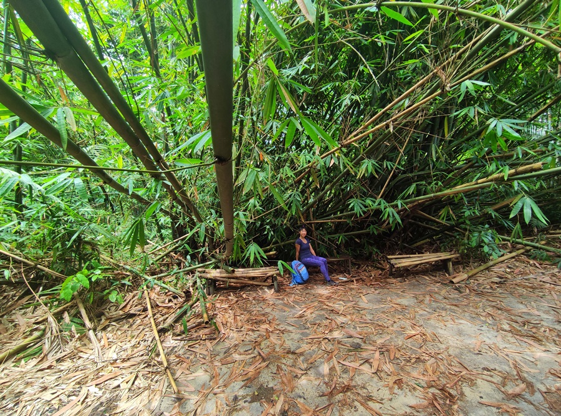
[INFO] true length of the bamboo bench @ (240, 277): 1.34 m
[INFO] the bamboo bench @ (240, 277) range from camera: 4.67 m
